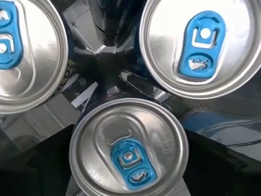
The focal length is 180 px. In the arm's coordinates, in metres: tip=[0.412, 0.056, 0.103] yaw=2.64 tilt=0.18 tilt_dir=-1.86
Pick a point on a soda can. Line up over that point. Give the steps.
Soda can: at (128, 147)
Spot straight below the gripper: (124, 128)
Error right in the image ≈ -0.001 m
Error up in the image ≈ 0.004 m
Image right, in the arm's axes = (cos(yaw), sin(yaw)) = (cos(2.64), sin(2.64)) = (-0.877, 0.481)
Image up, in the arm's axes = (-sin(yaw), cos(yaw)) = (-0.481, -0.877)
Move = error right × image right + error up × image up = -0.001 × (-0.877, 0.481) + 0.004 × (-0.481, -0.877) = (-0.001, -0.004) m
Goal = tip + move = (0.412, 0.056) + (-0.001, -0.004) = (0.411, 0.052) m
Distance to move = √((-0.001)² + (-0.004)²) = 0.004 m
Already lined up (within 0.02 m)? 0.004 < 0.02, so yes
